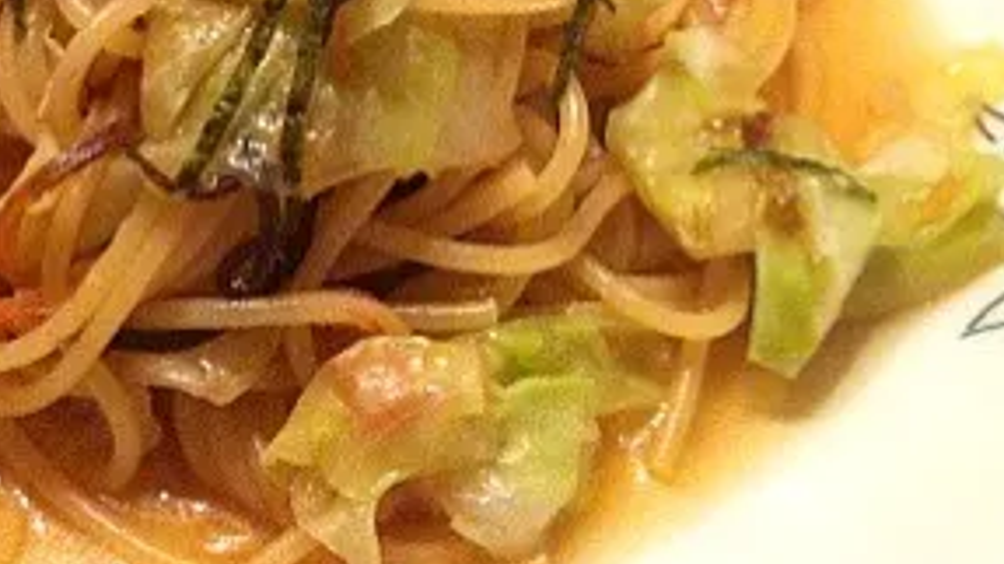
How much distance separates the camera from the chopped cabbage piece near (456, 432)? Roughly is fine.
0.39 meters or so.

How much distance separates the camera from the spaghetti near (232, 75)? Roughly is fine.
0.39 meters or so.

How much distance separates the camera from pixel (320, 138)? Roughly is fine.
0.39 meters or so.

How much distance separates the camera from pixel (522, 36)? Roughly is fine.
0.42 meters or so.

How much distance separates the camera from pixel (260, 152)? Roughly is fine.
0.39 meters or so.

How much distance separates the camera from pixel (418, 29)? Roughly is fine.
0.40 meters or so.

